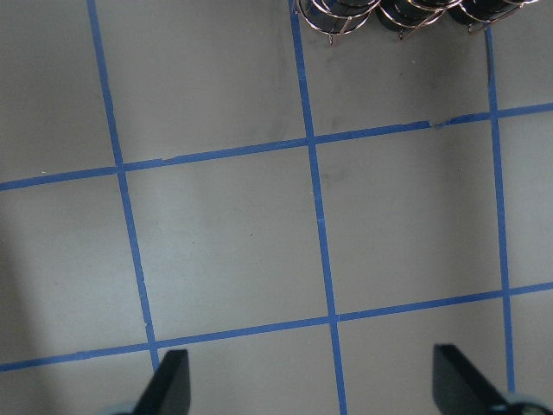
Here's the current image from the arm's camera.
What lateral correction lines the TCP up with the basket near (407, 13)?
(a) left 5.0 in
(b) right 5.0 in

b

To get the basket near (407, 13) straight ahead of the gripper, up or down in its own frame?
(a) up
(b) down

a

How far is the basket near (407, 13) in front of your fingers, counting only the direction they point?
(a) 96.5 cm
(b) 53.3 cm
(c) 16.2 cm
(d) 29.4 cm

d

